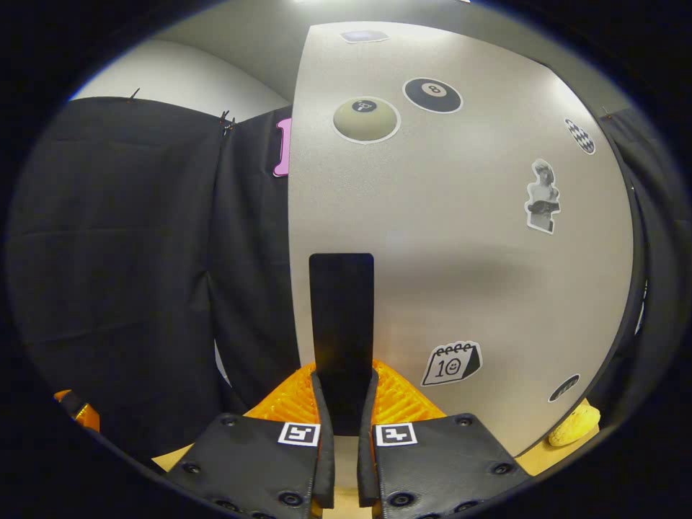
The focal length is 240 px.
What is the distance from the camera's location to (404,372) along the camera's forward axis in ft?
0.468

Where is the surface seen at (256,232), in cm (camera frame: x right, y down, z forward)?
(-21.8, -7.5, 53.1)

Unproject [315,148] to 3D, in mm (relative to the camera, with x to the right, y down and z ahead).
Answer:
(-21, -88, 145)

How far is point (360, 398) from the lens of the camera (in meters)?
0.112

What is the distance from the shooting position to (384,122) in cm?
13.6

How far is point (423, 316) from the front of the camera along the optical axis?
0.451ft

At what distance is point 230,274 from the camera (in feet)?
1.690

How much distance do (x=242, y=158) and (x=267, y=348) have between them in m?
0.571

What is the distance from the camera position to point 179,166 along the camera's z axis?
380mm

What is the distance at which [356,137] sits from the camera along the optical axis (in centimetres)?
14.0

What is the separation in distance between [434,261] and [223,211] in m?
0.544

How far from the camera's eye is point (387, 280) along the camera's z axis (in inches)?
5.57

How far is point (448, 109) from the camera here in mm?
125

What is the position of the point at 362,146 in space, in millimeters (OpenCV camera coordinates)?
(11, -86, 139)

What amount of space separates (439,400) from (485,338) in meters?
0.068

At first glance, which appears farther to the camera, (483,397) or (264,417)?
(483,397)

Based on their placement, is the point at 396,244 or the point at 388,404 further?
the point at 396,244

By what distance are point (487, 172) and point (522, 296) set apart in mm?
98

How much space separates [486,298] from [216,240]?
1.861ft

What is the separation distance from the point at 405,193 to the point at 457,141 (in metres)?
0.060

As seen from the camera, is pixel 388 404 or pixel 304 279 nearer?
pixel 388 404
